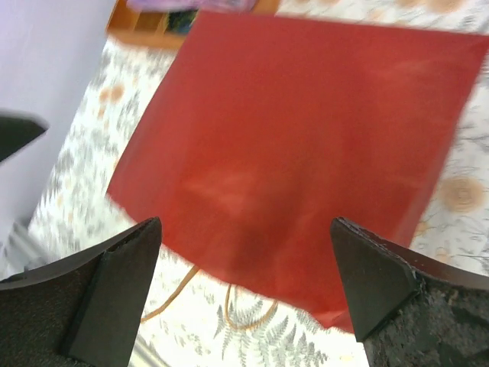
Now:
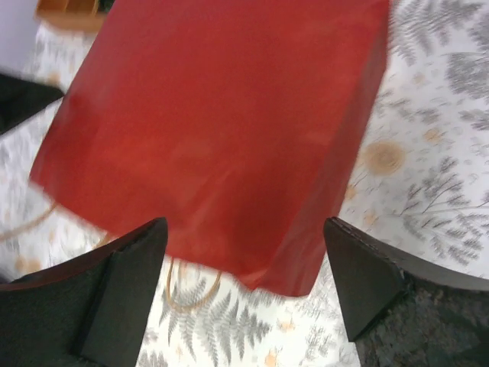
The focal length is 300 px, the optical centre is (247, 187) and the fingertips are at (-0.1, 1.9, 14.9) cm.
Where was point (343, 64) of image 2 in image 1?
[437, 106]
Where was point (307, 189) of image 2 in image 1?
[394, 232]
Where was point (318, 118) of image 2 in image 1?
[408, 159]
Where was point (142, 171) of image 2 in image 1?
[227, 205]
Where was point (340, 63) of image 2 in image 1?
[433, 104]
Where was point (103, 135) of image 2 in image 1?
[187, 165]
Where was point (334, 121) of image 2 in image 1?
[425, 164]
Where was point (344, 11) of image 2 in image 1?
[438, 51]
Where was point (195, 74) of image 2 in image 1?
[281, 109]
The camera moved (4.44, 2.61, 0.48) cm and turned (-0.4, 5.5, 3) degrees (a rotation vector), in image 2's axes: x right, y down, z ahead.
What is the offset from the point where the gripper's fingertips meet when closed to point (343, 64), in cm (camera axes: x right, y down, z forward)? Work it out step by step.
Match in image 1: (437, 106)
Lens distortion: small
Corrected for the turn = (437, 106) rotated by (0.4, -5.5, -3) degrees = (395, 99)
Shift in x = 395 − 343 = 52 px
Pixels from centre = 395 − 247 = 148 px
Depth = (focal length × move right − pixels from centre × move ahead) / shift = (300 × 4.44 − 148 × 0.48) / 52 = (1332 − 71.04) / 52 = 1260.96 / 52 = 24.2 cm
Right of the camera = (x − centre x) × depth / focal length = (343 − 247) × 24.2 / 300 = 7.7 cm
Down from the camera = (y − centre y) × depth / focal length = (64 − 187) × 24.2 / 300 = -9.9 cm
From the fingertips = (right, down, depth) − fingertips = (7.7, -9.9, 24.2) − (-0.1, 1.9, 14.9) = (7.8, -11.8, 9.3) cm
Between the fingers? no
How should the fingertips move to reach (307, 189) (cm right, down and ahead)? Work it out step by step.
Match in image 1: (394, 232)
Lens distortion: small
Corrected for the turn = (394, 232) rotated by (0.4, -5.5, -3) degrees = (362, 221)
Shift in x = 362 − 307 = 55 px
Pixels from centre = 362 − 247 = 115 px
Depth = (focal length × move right − pixels from centre × move ahead) / shift = (300 × 4.44 − 115 × 0.48) / 55 = (1332 − 55.2) / 55 = 1276.8 / 55 = 23.2 cm
Right of the camera = (x − centre x) × depth / focal length = (307 − 247) × 23.2 / 300 = 4.6 cm
Down from the camera = (y − centre y) × depth / focal length = (189 − 187) × 23.2 / 300 = 0.2 cm
From the fingertips = (right, down, depth) − fingertips = (4.6, 0.2, 23.2) − (-0.1, 1.9, 14.9) = (4.7, -1.7, 8.3) cm
Between the fingers? no
